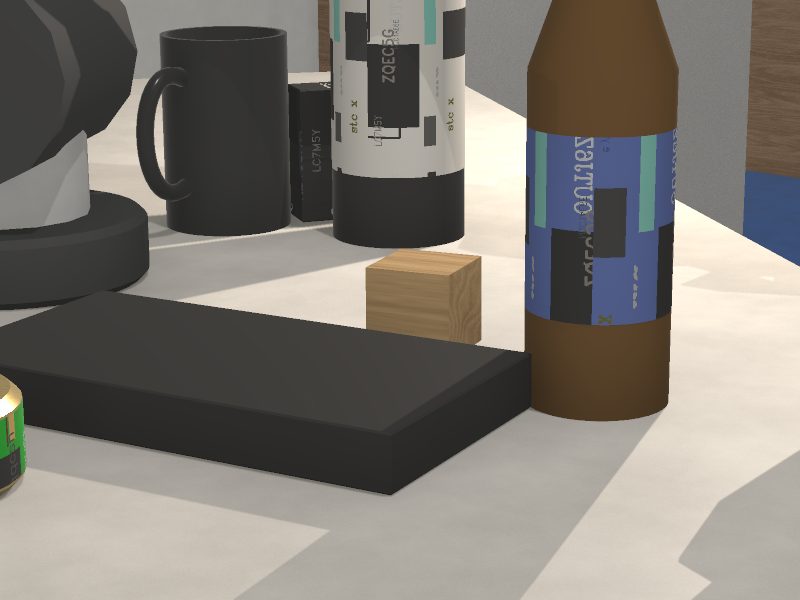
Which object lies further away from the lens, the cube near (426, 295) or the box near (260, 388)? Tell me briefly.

That would be the cube.

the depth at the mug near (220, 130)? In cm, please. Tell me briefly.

Somewhere near 106.8cm.

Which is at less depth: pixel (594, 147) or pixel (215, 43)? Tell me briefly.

Pixel (594, 147) is nearer.

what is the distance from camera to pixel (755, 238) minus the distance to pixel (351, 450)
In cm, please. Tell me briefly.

Something like 345.9cm.

